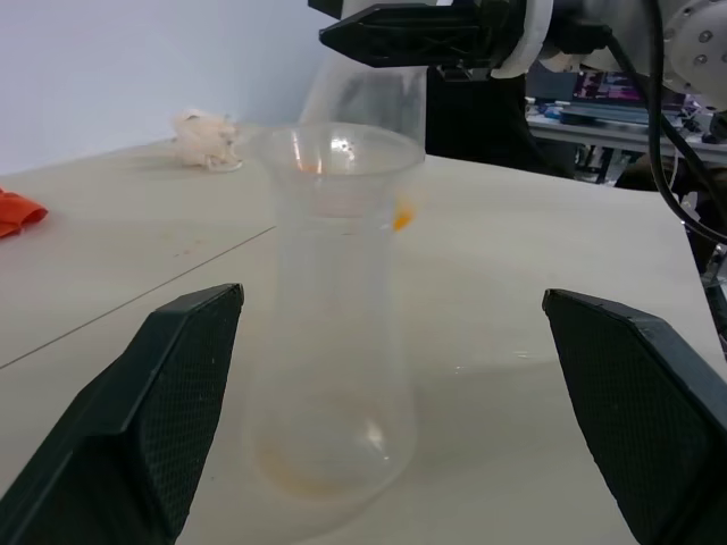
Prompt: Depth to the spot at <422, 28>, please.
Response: Looks like 21.0 centimetres.

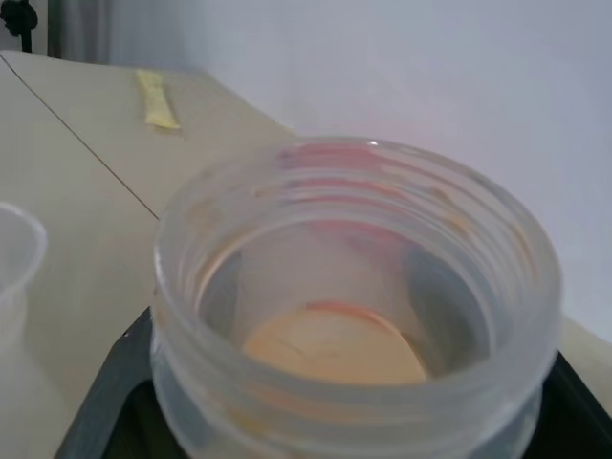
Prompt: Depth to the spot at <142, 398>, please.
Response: Looks like 6.1 centimetres.

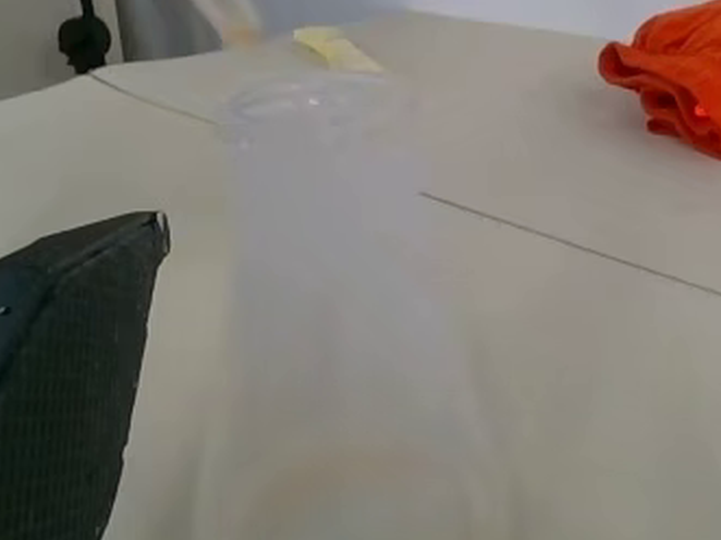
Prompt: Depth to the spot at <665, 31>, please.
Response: Looks like 58.7 centimetres.

